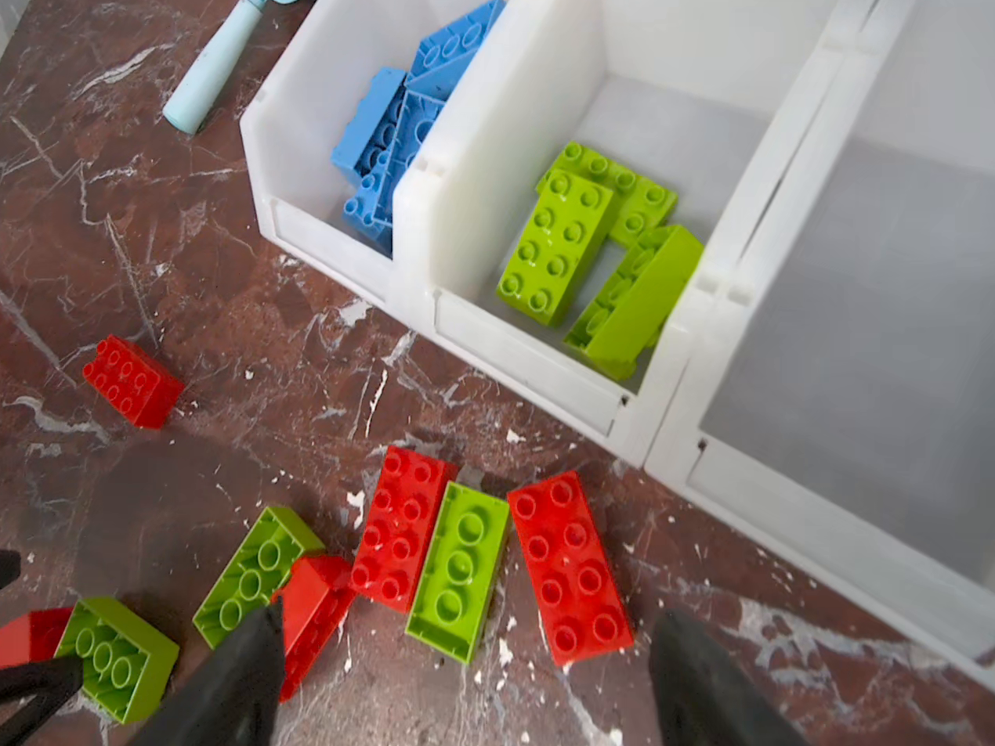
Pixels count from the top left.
Want the lime green lego at (126, 650) farther from the image centre? Push it from which side, right or left? -> Right
If this camera image were flipped horizontally once, which side of the green brick at (455, 589) would the lime green lego at (126, 650) be on: left or right? -> Right
